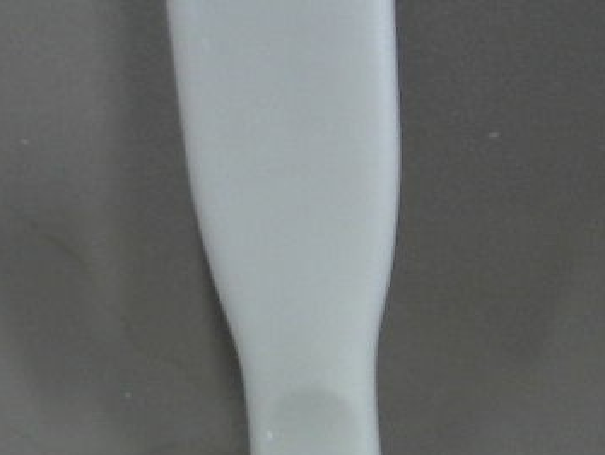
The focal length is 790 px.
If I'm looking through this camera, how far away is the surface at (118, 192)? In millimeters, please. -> Looks like 192 millimeters.
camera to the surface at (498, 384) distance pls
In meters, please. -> Around 0.201 meters.
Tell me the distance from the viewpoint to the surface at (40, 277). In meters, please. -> Roughly 0.194 meters.
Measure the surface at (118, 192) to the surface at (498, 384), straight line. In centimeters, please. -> Approximately 10.5 centimeters.
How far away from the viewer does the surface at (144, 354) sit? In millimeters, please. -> Roughly 198 millimeters from the viewpoint.
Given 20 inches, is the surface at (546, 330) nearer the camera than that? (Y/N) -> Y
